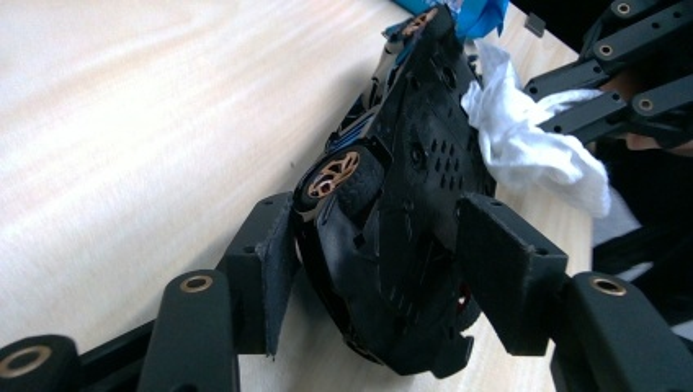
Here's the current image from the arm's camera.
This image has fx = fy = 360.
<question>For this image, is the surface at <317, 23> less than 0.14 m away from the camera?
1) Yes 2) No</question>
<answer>2</answer>
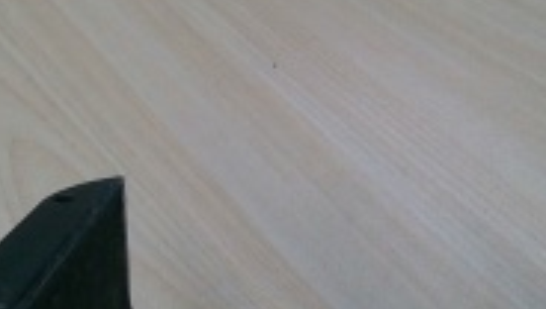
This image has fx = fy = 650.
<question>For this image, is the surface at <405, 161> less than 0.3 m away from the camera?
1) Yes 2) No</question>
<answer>1</answer>
